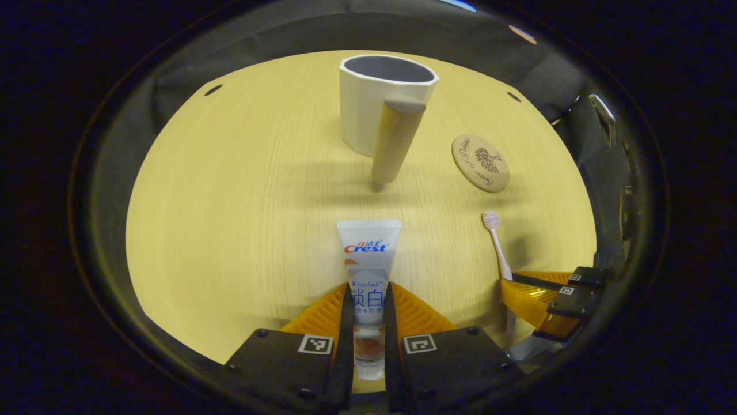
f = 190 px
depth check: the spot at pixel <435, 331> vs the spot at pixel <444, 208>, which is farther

the spot at pixel <444, 208>

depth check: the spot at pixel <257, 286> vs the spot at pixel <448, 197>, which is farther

the spot at pixel <448, 197>

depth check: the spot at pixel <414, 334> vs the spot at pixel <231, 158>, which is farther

the spot at pixel <231, 158>

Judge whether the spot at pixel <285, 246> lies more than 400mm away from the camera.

nope

